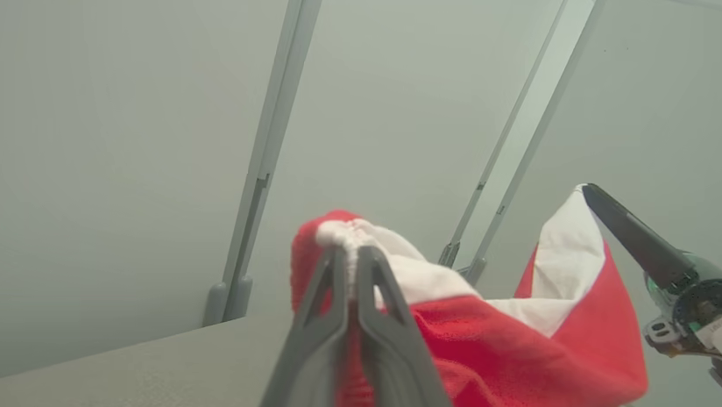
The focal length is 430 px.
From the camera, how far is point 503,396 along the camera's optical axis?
13.2cm

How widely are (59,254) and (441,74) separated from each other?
911 millimetres

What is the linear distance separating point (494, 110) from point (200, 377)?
3.937 ft

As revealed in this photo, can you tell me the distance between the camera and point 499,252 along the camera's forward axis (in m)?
1.50

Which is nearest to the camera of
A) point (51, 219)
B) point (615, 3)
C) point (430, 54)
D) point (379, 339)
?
point (379, 339)

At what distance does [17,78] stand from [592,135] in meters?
1.35

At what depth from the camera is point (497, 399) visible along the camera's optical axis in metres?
0.13

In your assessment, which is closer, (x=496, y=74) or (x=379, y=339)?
(x=379, y=339)

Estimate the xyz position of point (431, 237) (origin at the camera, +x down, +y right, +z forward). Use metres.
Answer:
(0.118, 0.245, 1.498)

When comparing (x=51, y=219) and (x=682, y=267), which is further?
(x=51, y=219)

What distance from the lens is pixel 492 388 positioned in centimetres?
13.1

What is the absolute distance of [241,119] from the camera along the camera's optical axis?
0.78 meters

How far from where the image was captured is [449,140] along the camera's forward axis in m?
1.29

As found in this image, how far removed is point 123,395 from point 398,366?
48.2 centimetres

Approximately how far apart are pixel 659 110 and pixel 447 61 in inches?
23.95

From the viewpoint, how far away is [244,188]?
2.783 ft

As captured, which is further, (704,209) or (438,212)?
(438,212)

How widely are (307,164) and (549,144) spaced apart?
846 millimetres

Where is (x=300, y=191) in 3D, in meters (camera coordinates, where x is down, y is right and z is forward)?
(-0.025, -0.135, 0.962)

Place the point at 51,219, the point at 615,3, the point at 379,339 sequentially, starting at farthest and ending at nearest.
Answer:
the point at 615,3
the point at 51,219
the point at 379,339

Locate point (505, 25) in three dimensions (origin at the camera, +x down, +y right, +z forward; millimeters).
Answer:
(-489, 398, 1212)

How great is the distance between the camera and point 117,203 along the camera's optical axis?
685 mm

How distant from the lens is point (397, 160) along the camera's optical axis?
45.57 inches
